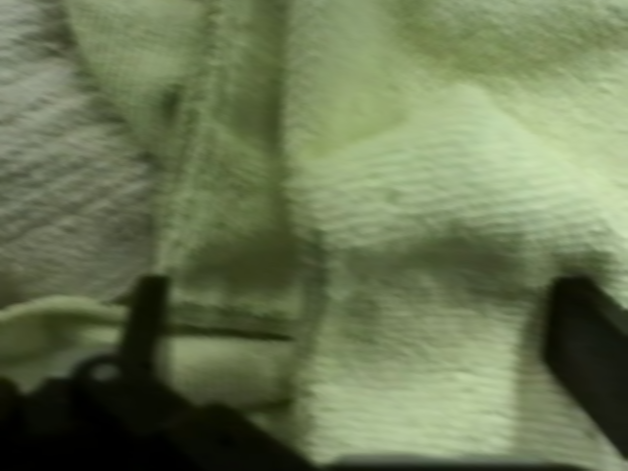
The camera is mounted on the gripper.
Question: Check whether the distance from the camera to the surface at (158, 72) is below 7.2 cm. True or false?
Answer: False.

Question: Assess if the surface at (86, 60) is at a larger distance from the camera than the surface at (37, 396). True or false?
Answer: True.

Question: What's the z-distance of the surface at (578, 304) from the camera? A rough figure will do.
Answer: 15 cm.

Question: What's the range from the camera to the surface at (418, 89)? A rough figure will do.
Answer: 17 cm.

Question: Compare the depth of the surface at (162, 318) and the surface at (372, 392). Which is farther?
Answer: The surface at (372, 392).

